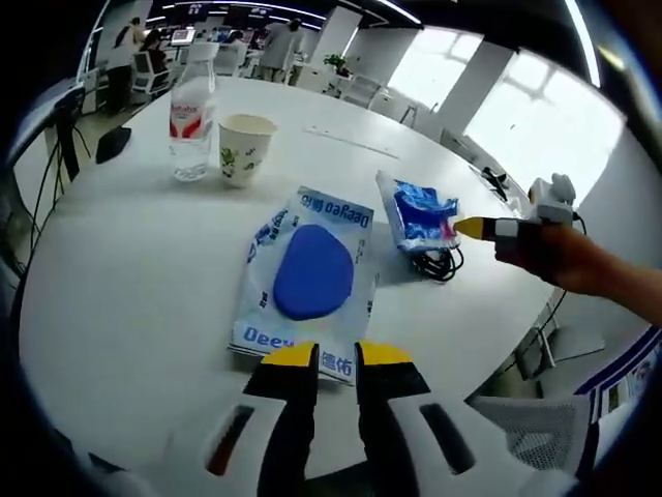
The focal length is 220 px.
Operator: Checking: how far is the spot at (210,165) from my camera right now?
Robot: Around 26.1 cm
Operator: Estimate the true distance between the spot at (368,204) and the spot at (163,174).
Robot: Around 31.5 cm
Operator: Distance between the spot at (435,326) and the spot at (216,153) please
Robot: Around 39.7 cm
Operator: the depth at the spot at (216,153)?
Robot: Around 28.1 cm
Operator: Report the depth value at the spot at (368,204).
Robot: Around 34.4 cm
